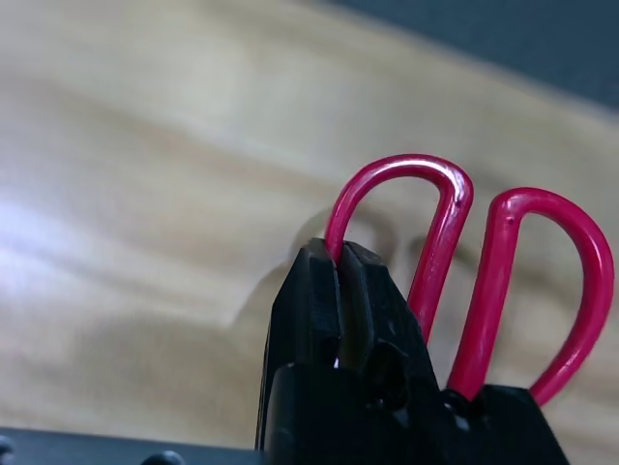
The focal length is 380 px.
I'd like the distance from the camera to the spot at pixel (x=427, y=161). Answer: 0.126m
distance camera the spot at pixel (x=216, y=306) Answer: 0.143m
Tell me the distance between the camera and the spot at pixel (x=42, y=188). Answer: 0.154m
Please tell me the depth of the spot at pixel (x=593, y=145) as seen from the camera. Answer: 0.189m
